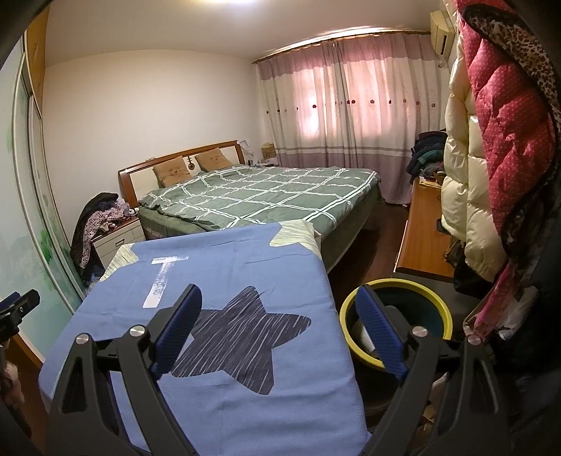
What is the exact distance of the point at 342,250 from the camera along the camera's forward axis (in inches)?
53.51

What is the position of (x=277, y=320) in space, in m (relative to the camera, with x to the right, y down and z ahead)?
(-0.001, 0.140, 0.318)

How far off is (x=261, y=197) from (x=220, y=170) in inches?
53.46

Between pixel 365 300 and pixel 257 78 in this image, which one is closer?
pixel 365 300

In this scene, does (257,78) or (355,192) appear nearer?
(355,192)

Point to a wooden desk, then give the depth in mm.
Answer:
(424,242), 748 mm

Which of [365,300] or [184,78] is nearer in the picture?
[365,300]

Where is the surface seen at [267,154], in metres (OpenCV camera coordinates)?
(-0.188, -1.340, 3.652)

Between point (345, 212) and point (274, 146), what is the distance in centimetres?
269.4

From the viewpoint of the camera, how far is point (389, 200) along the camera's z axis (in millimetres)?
2646

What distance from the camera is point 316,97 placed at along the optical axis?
9.107 feet

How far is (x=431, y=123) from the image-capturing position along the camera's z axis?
204.9 cm

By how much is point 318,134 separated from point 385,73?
4.679 ft

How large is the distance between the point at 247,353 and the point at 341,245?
1171 millimetres

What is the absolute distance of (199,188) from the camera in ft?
7.192

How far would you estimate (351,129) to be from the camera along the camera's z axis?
2.691 m

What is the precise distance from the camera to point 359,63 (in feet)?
7.074

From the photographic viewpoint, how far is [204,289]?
1.329ft
